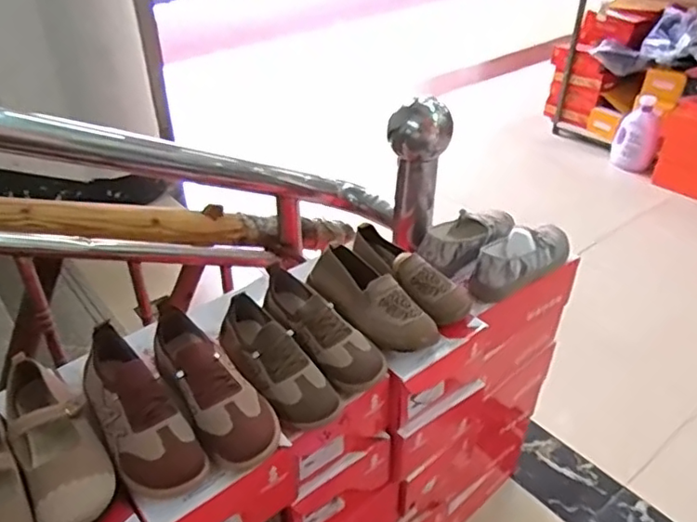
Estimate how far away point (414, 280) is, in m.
0.899
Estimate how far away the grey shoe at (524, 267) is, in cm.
103.1
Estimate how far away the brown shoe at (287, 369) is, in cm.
79.9
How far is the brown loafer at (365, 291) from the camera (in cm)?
89.1
